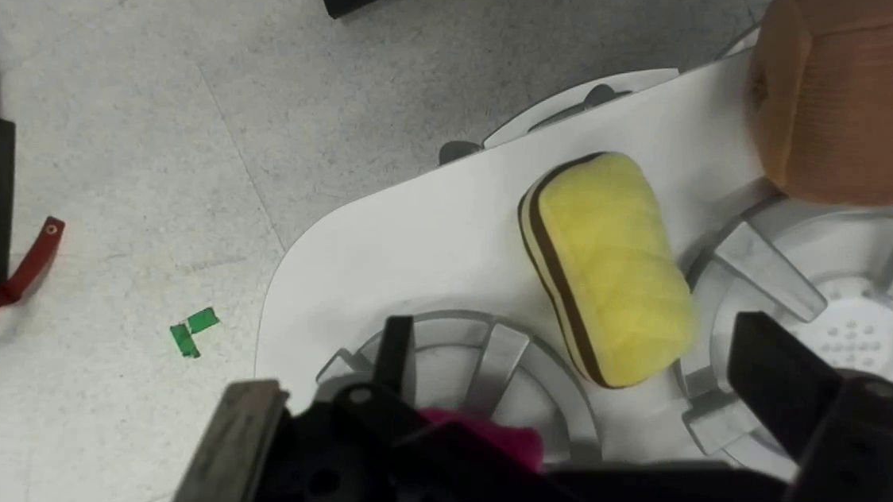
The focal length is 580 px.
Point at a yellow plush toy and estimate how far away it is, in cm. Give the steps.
Location: (593, 230)
Endpoints: (566, 164), (653, 373)
Size in pixels = √((653 − 566)² + (373 − 164)²) = 226 px
Physical size ≈ 8.4 cm
Distance from the camera = focal length × physical size ÷ size in pixels = 580 × 8.4 ÷ 226 = 21.6 cm
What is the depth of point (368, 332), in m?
0.283
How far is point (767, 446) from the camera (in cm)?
23.9
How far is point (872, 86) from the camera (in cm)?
16.6
